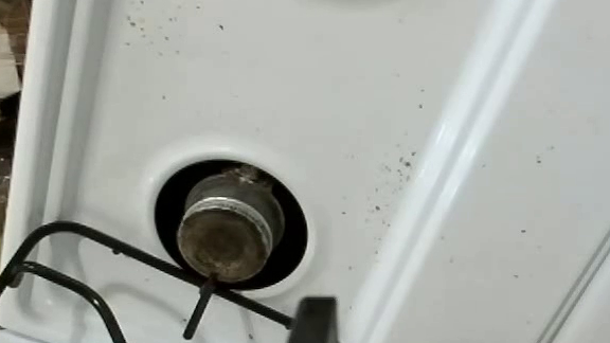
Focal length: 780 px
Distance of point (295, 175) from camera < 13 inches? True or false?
False
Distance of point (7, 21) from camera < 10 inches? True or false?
False
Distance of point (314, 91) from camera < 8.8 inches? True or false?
False
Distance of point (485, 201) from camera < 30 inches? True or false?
True
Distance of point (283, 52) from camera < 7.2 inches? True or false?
False
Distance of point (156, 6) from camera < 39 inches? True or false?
True
